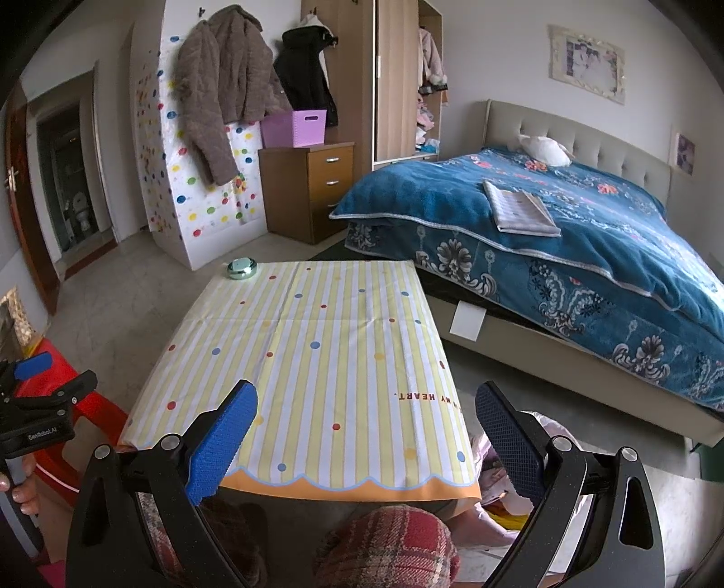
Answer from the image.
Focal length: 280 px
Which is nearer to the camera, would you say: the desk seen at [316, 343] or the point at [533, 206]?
The desk seen at [316, 343].
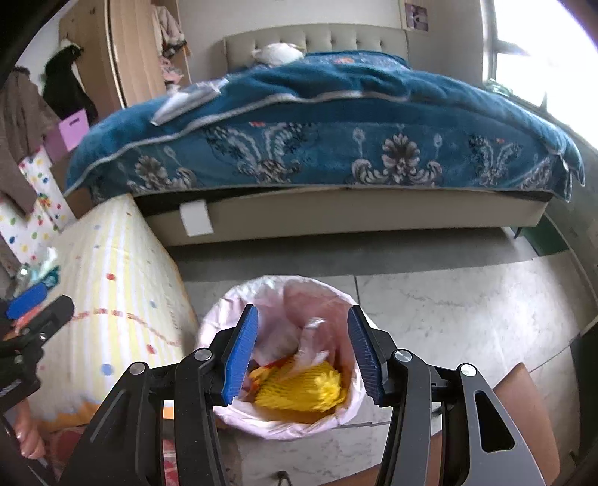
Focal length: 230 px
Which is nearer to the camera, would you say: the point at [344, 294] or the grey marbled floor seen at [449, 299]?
The point at [344, 294].
